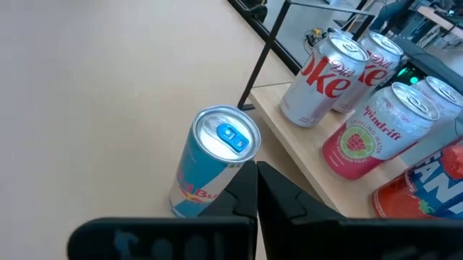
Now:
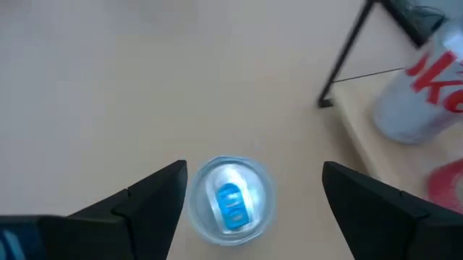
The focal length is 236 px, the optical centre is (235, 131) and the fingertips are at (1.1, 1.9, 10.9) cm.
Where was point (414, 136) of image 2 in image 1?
[310, 120]
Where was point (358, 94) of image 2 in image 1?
[269, 96]
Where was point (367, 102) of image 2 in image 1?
[276, 101]
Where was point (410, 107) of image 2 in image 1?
[306, 97]
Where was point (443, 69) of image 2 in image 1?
[323, 67]
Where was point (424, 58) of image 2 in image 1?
[311, 62]
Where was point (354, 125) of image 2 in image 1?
[272, 119]
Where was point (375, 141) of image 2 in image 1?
[288, 129]
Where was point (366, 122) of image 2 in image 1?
[279, 115]
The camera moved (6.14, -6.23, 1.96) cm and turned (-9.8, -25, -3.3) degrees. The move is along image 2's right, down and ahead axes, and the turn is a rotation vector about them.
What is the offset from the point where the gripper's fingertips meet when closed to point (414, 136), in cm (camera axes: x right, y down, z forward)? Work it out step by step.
Match in image 1: (310, 120)
Lens distortion: small
Without the rotation = (310, 120) rotated by (9.8, 25, 3.3) degrees = (459, 78)
Shift in y = 78 - 136 = -58 px
Pixels from centre = 78 - 131 = -53 px
Depth = (focal length * move down - pixels from centre * move ahead) / shift = (236 * (-6.23) - (-53) * 1.96) / (-58) = (-1470.28 - (-103.88)) / (-58) = -1366.4 / (-58) = 23.6 cm
Right of the camera: about 18.2 cm
Down from the camera: about 0.6 cm
From the fingertips = (right, down, depth) - fingertips = (18.2, 0.6, 23.6) - (1.1, 1.9, 10.9) = (17.1, -1.3, 12.7) cm
Would the fingertips close on that exact spot? no
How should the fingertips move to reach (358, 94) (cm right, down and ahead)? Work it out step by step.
Match in image 1: (269, 96)
Lens distortion: small
Without the rotation = (269, 96) rotated by (9.8, 25, 3.3) degrees = (398, 48)
Shift in y = 48 - 94 = -46 px
Pixels from centre = 48 - 131 = -83 px
Depth = (focal length * move down - pixels from centre * move ahead) / shift = (236 * (-6.23) - (-83) * 1.96) / (-46) = (-1470.28 - (-162.68)) / (-46) = -1307.6 / (-46) = 28.4 cm
Right of the camera = (x - centre x) * depth / focal length = (358 - 235) * 28.4 / 236 = 14.8 cm
Down from the camera = (y - centre y) * depth / focal length = (94 - 131) * 28.4 / 236 = -4.5 cm
From the fingertips = (right, down, depth) - fingertips = (14.8, -4.5, 28.4) - (1.1, 1.9, 10.9) = (13.7, -6.4, 17.5) cm
Would the fingertips close on that exact spot? no
